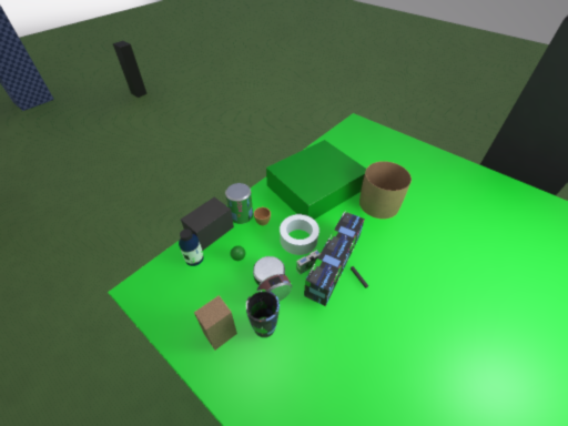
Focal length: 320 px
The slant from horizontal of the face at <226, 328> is 90°.
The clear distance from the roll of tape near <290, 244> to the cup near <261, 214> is 0.051 meters.
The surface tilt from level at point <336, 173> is 0°.
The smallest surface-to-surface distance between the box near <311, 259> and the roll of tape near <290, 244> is 0.028 meters.
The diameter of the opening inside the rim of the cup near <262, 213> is 0.047 meters.
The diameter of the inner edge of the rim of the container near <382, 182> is 0.131 meters.
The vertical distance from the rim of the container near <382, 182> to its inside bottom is 0.117 meters.
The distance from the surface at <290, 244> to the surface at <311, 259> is 0.076 meters.
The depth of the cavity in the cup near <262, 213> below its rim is 0.032 meters.
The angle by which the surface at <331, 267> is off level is 1°.
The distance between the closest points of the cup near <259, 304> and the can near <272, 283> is 0.014 meters.
